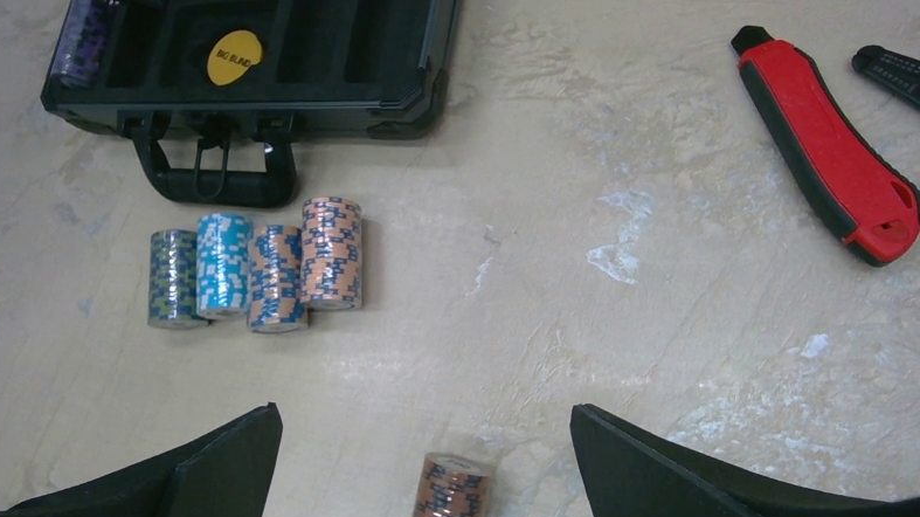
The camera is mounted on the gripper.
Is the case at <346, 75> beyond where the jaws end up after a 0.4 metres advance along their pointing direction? no
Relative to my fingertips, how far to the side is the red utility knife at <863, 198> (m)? 0.226 to the right
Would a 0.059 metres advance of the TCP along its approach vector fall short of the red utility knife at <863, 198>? yes
